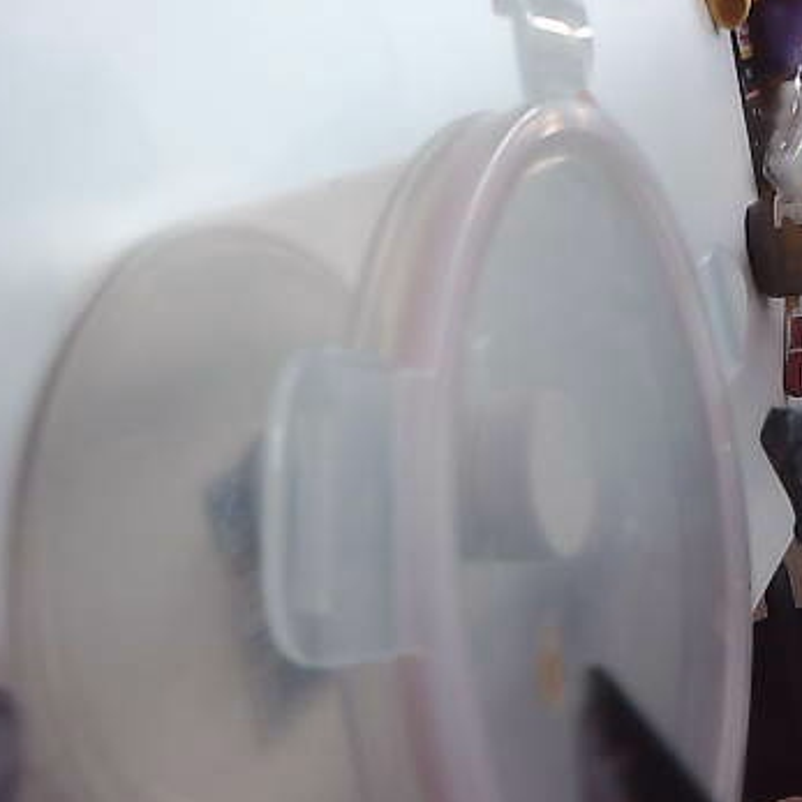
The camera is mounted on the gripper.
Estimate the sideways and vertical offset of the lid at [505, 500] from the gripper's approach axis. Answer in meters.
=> 0.028 to the right, 0.046 down
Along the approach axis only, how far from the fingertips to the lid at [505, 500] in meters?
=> 0.085
